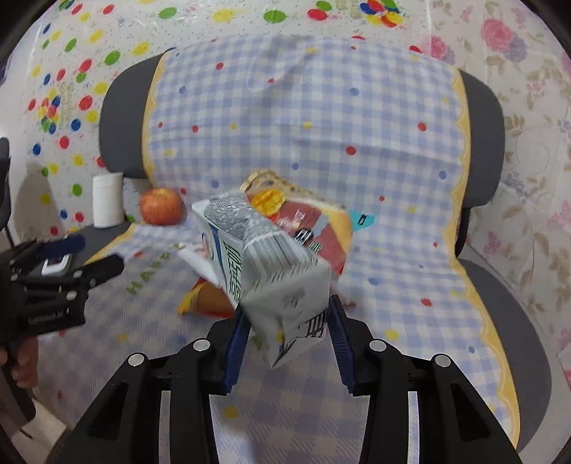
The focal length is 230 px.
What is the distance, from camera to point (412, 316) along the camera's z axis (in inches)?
8.04

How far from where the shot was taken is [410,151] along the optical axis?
0.29 m

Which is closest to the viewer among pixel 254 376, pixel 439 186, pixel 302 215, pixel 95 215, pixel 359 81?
pixel 254 376

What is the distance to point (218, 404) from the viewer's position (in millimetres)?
117

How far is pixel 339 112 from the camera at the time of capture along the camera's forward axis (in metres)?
0.30

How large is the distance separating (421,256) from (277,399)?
30.1 cm

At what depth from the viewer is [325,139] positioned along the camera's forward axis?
1.024ft

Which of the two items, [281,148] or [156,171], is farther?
[156,171]

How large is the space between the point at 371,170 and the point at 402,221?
101 millimetres

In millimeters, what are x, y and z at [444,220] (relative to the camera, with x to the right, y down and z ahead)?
(272, -23, 318)

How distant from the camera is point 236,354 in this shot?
75 mm

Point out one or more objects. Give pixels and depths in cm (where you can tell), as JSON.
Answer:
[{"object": "grey office chair", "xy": [484, 117]}, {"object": "blue-and-white checked seat cover", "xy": [378, 253], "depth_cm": 31.4}]

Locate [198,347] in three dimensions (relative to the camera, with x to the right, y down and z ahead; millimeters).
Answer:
(-32, 42, 71)

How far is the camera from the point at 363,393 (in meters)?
0.06

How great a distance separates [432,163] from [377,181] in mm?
100

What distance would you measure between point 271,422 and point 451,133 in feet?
1.41

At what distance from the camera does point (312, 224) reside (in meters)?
0.22

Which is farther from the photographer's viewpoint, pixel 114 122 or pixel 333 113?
pixel 114 122
